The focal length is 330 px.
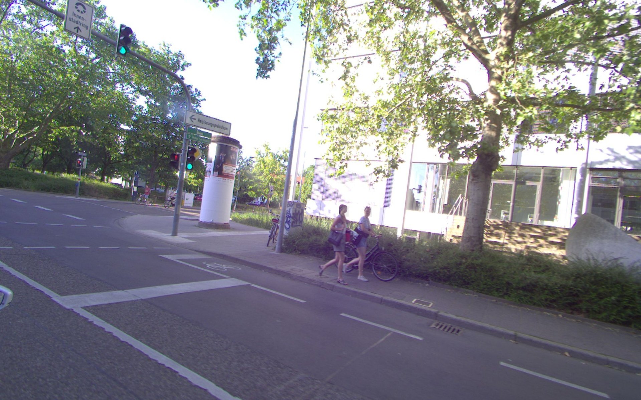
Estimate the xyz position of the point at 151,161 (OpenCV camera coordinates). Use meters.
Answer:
(-19.16, -5.11, 37.12)

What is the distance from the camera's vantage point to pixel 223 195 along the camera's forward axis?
49.8 feet

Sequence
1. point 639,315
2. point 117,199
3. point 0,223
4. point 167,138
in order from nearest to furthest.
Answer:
1. point 639,315
2. point 0,223
3. point 117,199
4. point 167,138

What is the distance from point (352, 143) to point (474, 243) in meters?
5.59

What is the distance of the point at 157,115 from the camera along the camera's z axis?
3167 cm

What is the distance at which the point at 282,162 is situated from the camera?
54.5 metres

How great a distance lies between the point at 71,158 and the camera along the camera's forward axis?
121 ft

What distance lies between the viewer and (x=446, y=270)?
26.1ft

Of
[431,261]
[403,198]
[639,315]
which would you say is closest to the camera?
[639,315]

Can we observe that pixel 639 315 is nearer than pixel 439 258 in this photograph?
Yes

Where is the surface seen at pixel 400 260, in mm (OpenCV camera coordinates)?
(2083, 1323, 8699)

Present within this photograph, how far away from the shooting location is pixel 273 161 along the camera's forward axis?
4848 cm

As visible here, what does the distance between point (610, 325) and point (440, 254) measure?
3668mm

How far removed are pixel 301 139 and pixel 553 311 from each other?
57.0 ft

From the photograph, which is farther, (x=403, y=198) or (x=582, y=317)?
(x=403, y=198)

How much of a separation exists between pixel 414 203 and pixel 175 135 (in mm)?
27164

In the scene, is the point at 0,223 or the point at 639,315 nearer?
the point at 639,315

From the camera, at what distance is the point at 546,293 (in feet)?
22.8

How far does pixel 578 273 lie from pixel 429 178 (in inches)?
612

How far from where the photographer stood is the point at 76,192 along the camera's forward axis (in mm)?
27375

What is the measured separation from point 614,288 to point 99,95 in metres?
32.6

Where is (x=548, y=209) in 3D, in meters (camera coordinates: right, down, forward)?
(16.91, 0.00, 24.60)

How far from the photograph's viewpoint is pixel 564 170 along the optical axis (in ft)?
59.8
